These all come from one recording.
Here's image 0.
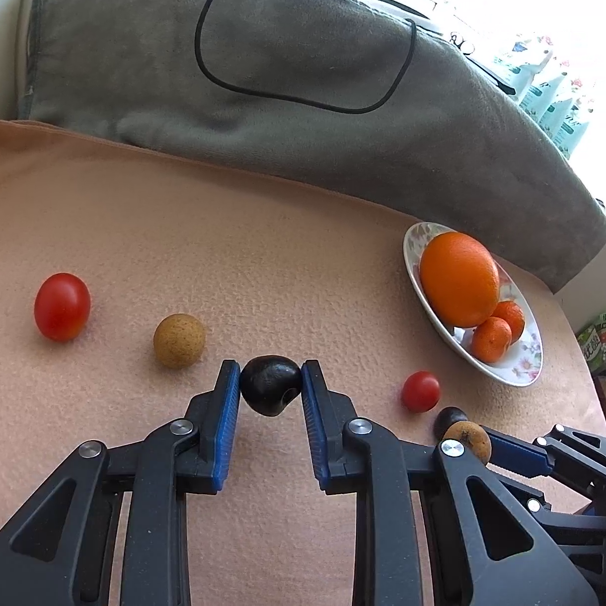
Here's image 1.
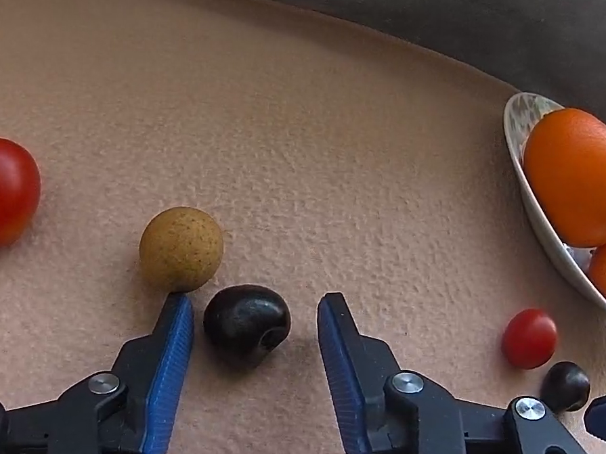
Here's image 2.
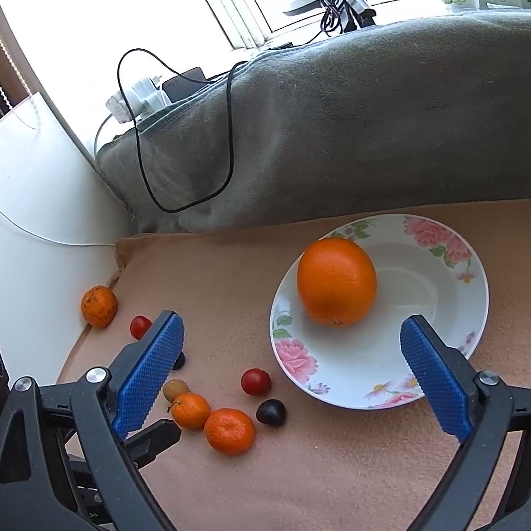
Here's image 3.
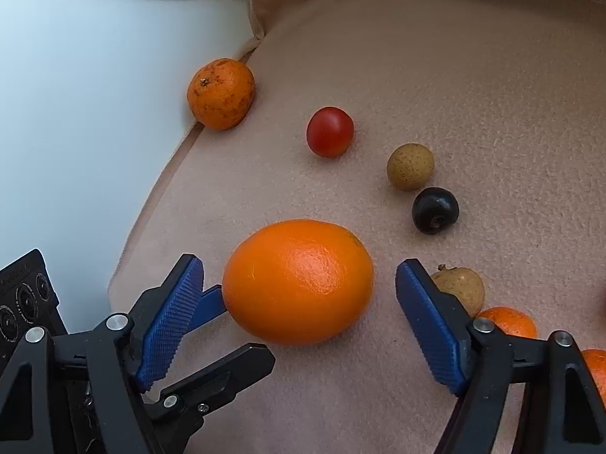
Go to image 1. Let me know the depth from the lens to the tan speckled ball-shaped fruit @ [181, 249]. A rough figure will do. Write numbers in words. Eleven centimetres.
